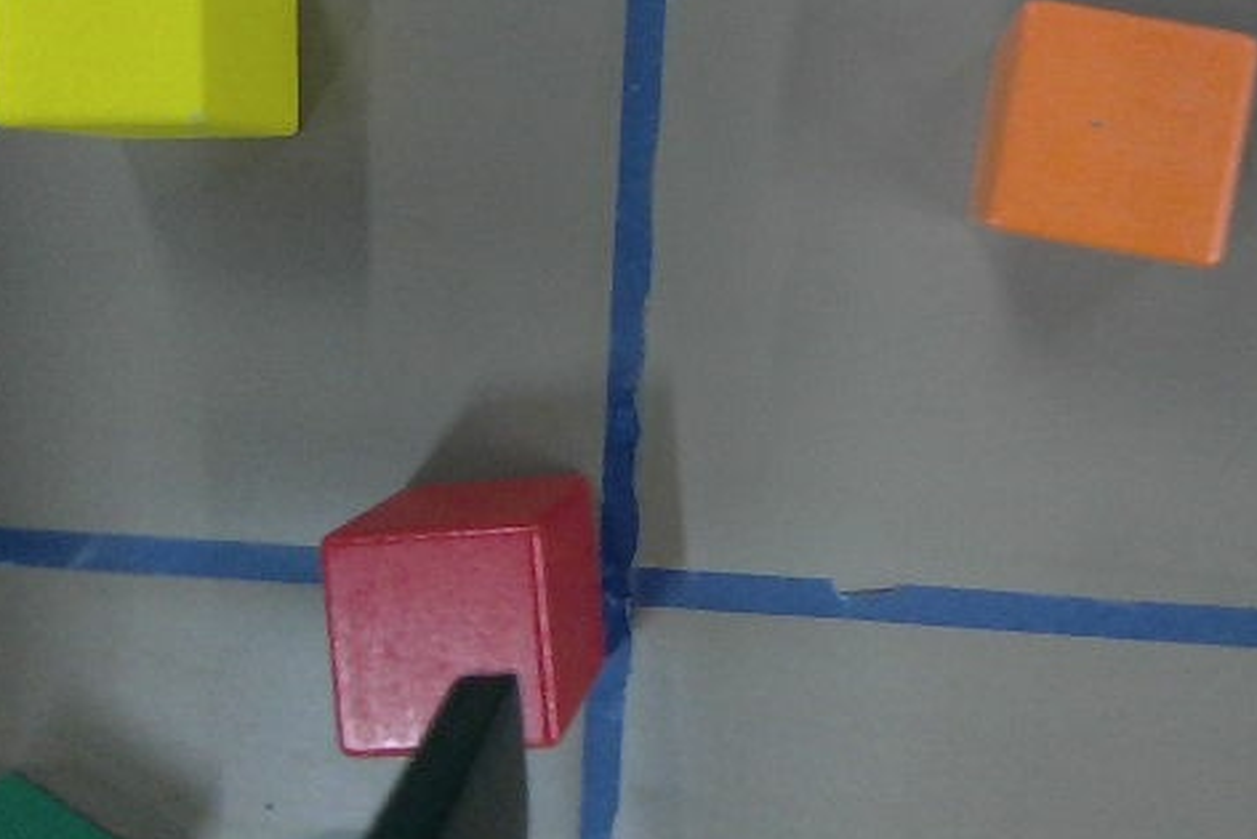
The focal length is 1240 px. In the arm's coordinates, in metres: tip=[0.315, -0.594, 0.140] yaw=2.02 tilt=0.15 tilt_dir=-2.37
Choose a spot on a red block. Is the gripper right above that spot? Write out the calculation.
Red block: at (459, 579)
Where the gripper would land: (878, 496)
Error right in the image ≈ -0.091 m
Error up in the image ≈ -0.008 m
Image right, in the arm's axes = (cos(yaw), sin(yaw)) = (cos(2.02), sin(2.02)) = (-0.434, 0.901)
Image up, in the arm's axes = (-sin(yaw), cos(yaw)) = (-0.901, -0.434)
Move = error right · image right + error up · image up = -0.091 · (-0.434, 0.901) + (-0.008) · (-0.901, -0.434) = (0.047, -0.079) m
New position = tip + move = (0.315, -0.594) + (0.047, -0.079) = (0.362, -0.673) m
Length of the move = √(0.047² + (-0.079)²) = 0.092 m
Lined up (within 0.02 m)? 0.092 ≥ 0.02, so no
